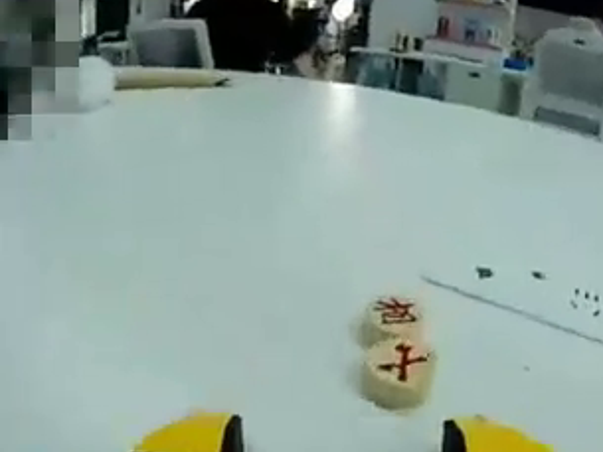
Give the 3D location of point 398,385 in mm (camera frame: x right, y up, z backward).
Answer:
(33, -55, -133)

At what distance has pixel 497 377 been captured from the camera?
0.15 metres

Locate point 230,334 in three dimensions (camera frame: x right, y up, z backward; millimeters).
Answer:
(-31, -46, -171)

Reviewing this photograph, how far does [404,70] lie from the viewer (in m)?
3.46

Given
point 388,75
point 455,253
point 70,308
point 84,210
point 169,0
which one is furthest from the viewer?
point 169,0

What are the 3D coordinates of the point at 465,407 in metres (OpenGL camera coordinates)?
(0.059, -0.067, -0.134)

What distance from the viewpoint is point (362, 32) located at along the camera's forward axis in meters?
4.60

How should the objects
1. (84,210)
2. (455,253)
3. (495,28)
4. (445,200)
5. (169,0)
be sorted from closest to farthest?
(455,253) < (84,210) < (445,200) < (495,28) < (169,0)

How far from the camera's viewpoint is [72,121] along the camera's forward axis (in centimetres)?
53.3

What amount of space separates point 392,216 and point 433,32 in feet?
12.37

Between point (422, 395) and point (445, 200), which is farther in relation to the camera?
point (445, 200)

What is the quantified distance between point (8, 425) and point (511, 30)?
386.9cm

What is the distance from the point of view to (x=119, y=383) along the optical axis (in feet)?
0.46

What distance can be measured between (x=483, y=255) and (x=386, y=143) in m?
0.23

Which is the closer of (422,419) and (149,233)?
(422,419)

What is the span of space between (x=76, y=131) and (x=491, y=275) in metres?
0.51

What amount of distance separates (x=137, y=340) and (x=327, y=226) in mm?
140

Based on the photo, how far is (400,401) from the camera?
134mm

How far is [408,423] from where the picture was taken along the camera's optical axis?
0.13 m

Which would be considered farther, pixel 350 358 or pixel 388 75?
pixel 388 75

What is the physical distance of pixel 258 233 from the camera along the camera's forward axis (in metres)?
0.25

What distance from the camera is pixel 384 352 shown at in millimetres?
148

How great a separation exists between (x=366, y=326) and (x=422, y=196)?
0.558ft
